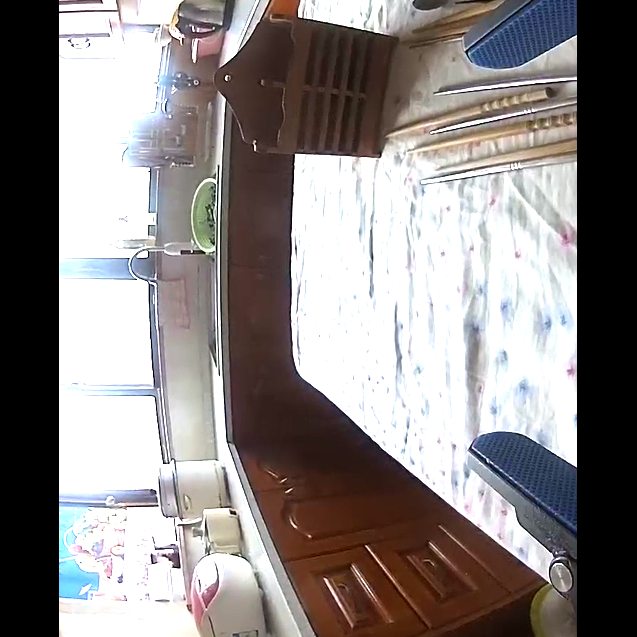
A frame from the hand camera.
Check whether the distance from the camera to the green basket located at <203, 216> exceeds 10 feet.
No.
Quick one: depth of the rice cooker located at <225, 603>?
The estimated depth of the rice cooker located at <225, 603> from the camera is 3.5 feet.
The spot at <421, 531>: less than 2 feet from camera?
No.
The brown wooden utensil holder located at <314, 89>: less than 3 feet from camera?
Yes.
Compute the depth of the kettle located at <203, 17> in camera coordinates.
Relative to the camera, the kettle located at <203, 17> sits at a depth of 4.6 feet.
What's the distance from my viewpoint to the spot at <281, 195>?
The range from the camera to the spot at <281, 195> is 5.2 feet.
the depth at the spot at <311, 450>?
The spot at <311, 450> is at a depth of 5.5 feet.
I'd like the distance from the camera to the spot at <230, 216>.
From the viewpoint of this photo, the spot at <230, 216> is 5.0 feet away.
